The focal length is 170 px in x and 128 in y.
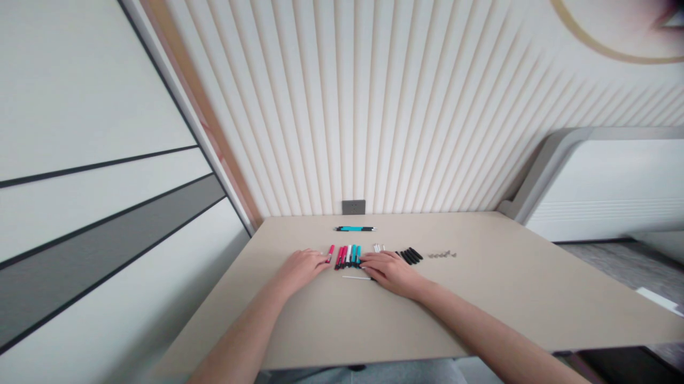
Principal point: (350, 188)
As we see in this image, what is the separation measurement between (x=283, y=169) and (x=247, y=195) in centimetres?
19.5

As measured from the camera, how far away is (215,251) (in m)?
0.488

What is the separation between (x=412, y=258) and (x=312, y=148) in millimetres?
492

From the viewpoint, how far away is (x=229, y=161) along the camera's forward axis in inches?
20.07

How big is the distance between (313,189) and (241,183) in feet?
0.765

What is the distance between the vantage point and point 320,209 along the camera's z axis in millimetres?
647

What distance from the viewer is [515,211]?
64.1cm

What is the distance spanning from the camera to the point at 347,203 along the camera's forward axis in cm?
63.1

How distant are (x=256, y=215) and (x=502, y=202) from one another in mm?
993

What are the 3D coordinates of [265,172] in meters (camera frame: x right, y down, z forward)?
(-0.270, -0.068, 0.536)

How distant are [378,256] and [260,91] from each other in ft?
1.973

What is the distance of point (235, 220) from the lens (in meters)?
0.721

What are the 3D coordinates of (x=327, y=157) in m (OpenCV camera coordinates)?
(-0.071, -0.127, 0.520)

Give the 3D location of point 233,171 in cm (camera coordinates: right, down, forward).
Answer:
(-36.5, -7.4, 52.7)

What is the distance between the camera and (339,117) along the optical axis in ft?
1.470

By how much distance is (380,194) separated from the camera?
62.2 cm

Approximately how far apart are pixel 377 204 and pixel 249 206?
47.0cm

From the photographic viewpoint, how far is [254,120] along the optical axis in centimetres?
44.0
